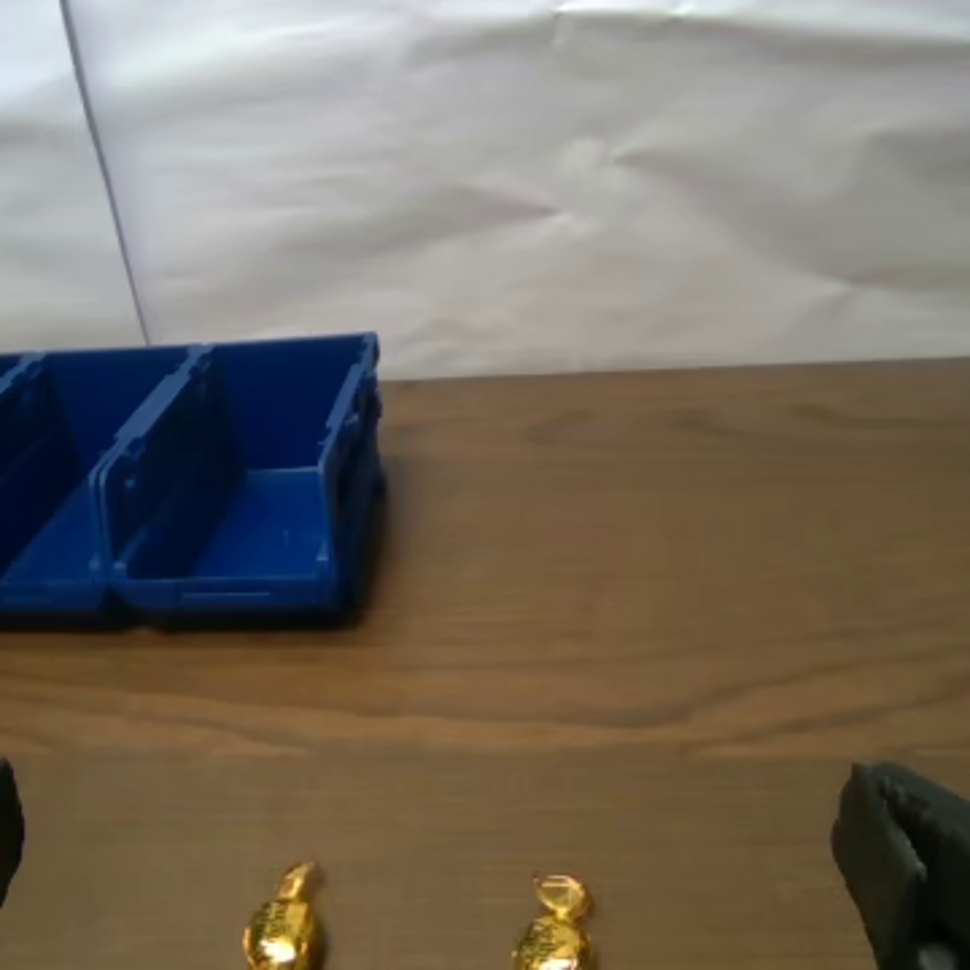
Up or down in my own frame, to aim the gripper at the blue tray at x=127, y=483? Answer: Down.
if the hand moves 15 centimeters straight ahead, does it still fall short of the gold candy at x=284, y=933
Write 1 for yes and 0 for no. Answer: 0
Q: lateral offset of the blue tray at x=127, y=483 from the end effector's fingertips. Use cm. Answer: Left 13.9 centimeters.
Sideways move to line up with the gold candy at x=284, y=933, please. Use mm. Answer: Left 46 millimeters.
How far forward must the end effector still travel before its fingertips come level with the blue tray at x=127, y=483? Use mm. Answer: 262 millimeters.
